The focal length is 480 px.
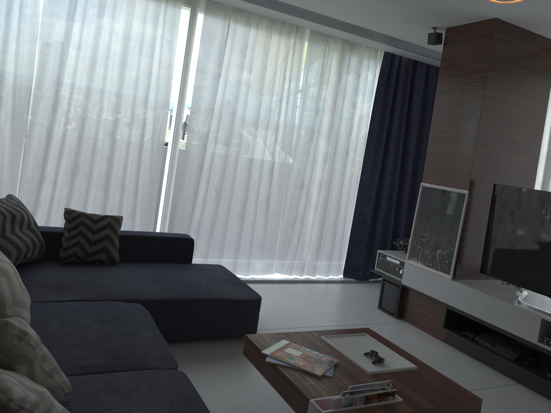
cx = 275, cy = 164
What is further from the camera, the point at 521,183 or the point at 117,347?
the point at 521,183

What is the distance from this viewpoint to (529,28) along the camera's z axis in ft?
12.4

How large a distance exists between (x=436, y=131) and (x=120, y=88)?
2.71m

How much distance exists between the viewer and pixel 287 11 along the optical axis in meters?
4.25

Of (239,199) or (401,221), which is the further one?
(401,221)

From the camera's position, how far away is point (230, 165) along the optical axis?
15.1 feet

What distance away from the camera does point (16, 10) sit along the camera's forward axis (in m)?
3.71

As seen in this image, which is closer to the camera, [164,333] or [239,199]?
[164,333]

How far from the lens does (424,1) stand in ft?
11.6

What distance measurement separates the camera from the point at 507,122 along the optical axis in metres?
3.81

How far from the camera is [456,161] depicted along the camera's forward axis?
3818 mm

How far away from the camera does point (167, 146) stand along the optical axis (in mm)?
4426

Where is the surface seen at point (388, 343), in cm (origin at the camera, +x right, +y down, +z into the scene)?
(61, 98, 259)

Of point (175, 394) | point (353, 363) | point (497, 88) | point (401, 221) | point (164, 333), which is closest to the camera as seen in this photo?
point (175, 394)

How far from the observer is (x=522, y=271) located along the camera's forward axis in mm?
3376

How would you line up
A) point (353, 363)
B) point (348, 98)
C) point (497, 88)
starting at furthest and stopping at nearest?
point (348, 98) → point (497, 88) → point (353, 363)

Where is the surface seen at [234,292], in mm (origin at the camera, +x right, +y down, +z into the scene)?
(-280, 875, 3231)

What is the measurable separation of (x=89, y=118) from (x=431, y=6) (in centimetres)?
290

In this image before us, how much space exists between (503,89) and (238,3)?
92.5 inches

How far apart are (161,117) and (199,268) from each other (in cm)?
144

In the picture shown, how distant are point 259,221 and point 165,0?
2.25 m

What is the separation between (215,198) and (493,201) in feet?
7.88

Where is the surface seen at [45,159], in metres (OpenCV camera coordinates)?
(-1.85, -0.03, 3.82)
